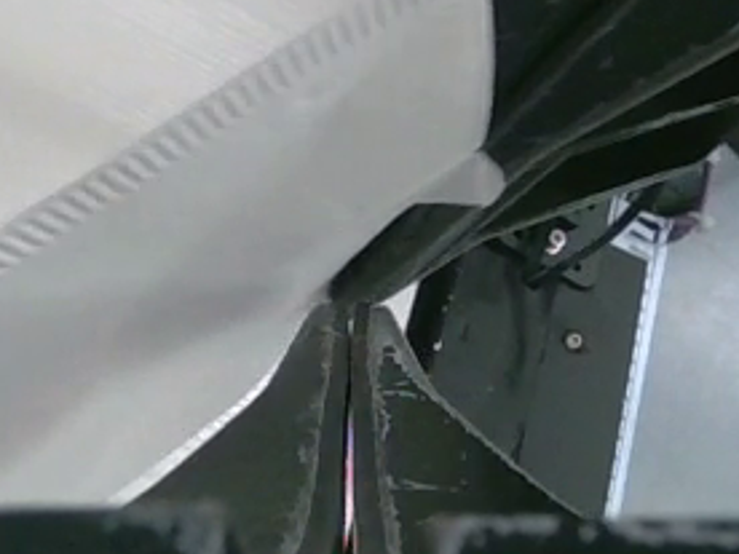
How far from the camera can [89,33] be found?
0.49 metres

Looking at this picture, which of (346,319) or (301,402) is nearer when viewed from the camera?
(301,402)

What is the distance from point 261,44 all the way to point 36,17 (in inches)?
4.46

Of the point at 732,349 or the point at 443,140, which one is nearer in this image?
the point at 443,140

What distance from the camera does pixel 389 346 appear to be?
12.7 centimetres

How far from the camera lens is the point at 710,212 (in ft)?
2.13

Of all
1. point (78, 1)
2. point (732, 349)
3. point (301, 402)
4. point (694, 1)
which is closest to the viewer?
point (301, 402)

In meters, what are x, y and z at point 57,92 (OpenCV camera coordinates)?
(-0.143, -0.085, 0.472)

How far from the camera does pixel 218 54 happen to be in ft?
1.70

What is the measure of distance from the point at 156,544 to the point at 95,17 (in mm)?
490

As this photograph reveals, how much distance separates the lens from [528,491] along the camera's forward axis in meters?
0.09

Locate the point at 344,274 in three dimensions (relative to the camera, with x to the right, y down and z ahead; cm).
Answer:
(-0.4, -0.1, 16.0)

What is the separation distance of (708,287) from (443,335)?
0.20 metres

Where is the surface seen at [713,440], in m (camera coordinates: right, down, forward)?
(0.195, 0.092, 0.601)

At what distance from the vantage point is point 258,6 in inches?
21.09

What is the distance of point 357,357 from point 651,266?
0.52 m

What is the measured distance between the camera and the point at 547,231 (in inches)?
22.36

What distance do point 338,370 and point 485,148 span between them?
0.05 m

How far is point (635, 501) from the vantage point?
565mm

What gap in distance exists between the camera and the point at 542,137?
0.481 ft

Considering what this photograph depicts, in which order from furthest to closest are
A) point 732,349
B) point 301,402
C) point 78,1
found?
point 732,349 → point 78,1 → point 301,402

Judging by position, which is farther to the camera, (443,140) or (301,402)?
(443,140)

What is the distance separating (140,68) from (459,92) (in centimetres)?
38.4
